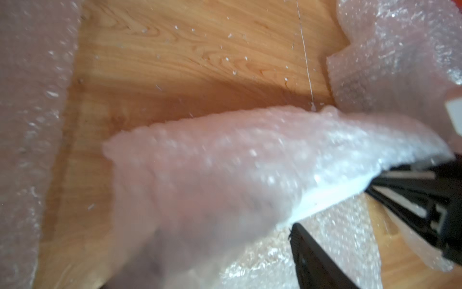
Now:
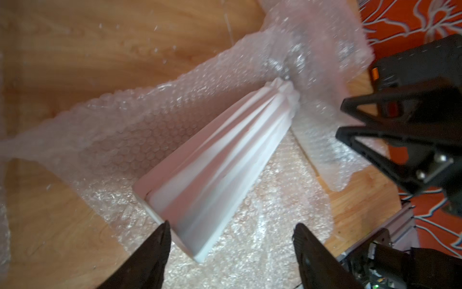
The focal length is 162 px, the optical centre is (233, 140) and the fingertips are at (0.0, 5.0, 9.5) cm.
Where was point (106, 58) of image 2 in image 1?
[177, 62]
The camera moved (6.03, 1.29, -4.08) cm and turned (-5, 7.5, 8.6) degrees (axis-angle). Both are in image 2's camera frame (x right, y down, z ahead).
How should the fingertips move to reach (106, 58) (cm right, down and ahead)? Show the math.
Same point in image 1: (177, 62)
Lens distortion: small
Corrected for the turn = (177, 62) rotated by (5, -7.5, -8.6) degrees = (135, 50)
Disparity in x = 135 − 106 = 29 px
Pixels from centre = 135 − 233 = -98 px
Depth = (focal length × move right − pixels from centre × move ahead) / disparity = (162 × 6.03 − (-98) × (-4.08)) / 29 = (976.86 − 399.84) / 29 = 577.02 / 29 = 19.9 cm
Right of the camera ≈ -15.6 cm
Down from the camera ≈ -9.4 cm
From the fingertips = (right, down, depth) − fingertips = (-15.6, -9.4, 19.9) − (0.0, 5.0, 9.5) = (-15.6, -14.4, 10.4) cm
Between the fingers? no
